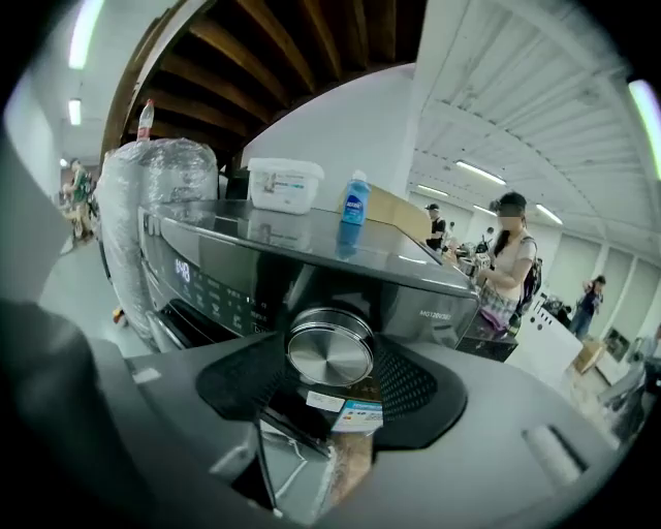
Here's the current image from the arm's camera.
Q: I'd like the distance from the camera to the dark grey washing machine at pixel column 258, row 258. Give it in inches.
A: 4.3 in.
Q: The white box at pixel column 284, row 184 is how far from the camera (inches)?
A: 11.5 in.
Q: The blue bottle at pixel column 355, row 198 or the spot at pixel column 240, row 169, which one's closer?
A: The blue bottle at pixel column 355, row 198.
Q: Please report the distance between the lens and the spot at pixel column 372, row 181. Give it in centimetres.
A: 134.6 cm.
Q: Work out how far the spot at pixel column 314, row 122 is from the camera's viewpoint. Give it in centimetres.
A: 121.3 cm.
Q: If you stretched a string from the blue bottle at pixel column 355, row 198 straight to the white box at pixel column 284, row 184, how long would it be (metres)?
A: 0.152 m.
